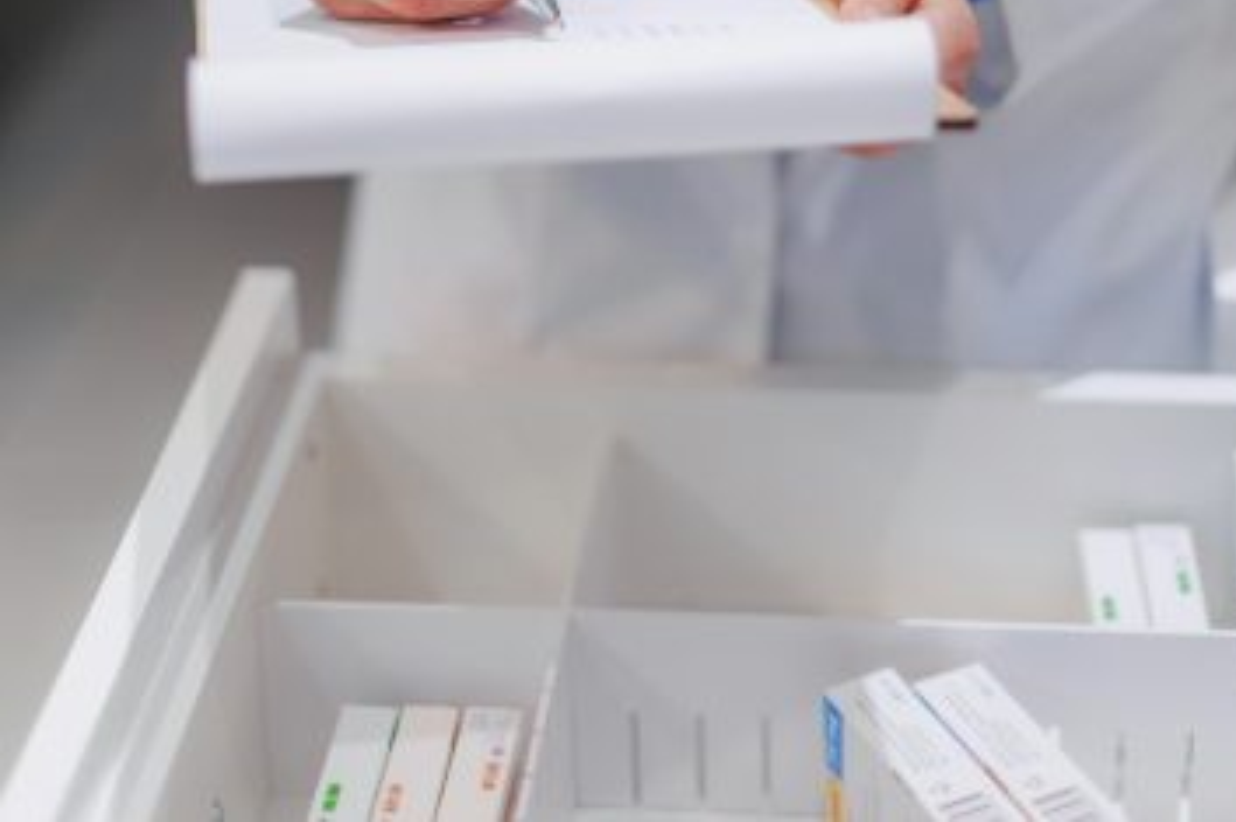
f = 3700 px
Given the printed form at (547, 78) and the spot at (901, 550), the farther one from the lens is the spot at (901, 550).
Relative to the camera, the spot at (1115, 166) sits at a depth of 1.40 meters.
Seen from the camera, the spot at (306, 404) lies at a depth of 1.30 meters.
